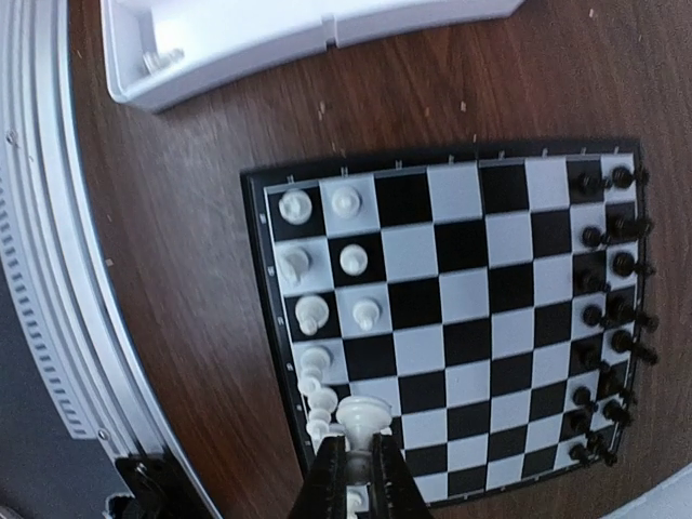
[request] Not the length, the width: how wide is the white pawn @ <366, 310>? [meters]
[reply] about 0.017 meters
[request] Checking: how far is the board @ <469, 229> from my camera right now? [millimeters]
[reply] about 213 millimeters
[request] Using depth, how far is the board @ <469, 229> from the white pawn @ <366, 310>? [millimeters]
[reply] about 79 millimeters
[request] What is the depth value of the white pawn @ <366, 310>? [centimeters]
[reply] about 21.6 centimeters
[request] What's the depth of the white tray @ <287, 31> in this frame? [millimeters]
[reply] about 173 millimeters
